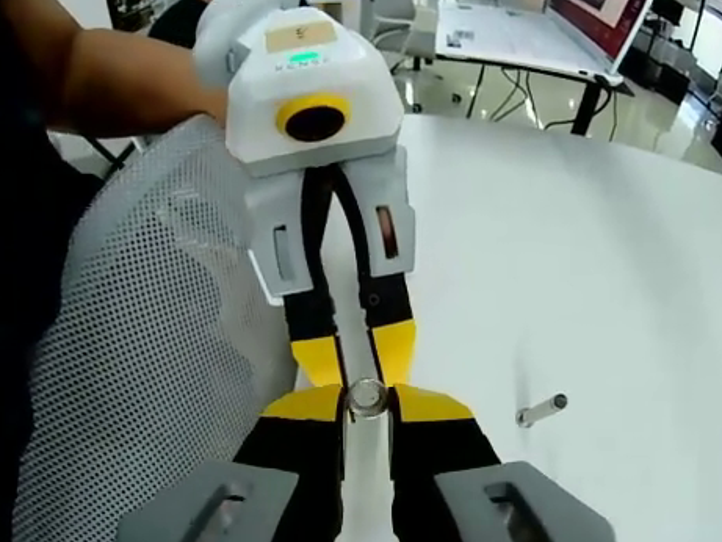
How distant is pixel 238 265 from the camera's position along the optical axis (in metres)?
0.239

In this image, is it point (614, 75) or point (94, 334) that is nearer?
point (94, 334)

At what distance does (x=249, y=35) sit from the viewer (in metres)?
0.096

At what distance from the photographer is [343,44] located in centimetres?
9.2

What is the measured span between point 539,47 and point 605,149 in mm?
235

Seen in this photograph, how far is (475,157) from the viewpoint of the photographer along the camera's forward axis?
0.413 meters

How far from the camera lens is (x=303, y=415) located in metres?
0.089

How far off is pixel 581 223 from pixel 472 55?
24.8 cm

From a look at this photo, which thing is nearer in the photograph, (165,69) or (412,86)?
(165,69)

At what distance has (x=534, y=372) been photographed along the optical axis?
0.798 ft

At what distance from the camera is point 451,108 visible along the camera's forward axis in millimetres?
1951

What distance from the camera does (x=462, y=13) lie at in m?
0.440

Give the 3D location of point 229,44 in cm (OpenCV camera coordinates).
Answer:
(-5.0, -8.5, 9.7)

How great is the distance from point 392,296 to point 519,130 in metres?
0.455

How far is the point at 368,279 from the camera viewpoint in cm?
15.7

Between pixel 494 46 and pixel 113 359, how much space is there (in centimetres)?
50.5

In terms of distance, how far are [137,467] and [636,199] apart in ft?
2.080

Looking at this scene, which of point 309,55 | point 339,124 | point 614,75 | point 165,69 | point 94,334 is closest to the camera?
point 309,55

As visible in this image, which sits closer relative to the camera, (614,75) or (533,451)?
(533,451)

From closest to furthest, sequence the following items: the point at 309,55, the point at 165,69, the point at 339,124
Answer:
the point at 309,55
the point at 339,124
the point at 165,69

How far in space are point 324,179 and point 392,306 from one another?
77 mm

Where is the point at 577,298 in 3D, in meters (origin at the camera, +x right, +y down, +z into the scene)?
(0.216, 0.032, 0.281)

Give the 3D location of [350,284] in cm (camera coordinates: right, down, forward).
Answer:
(-1.0, 1.2, 30.3)
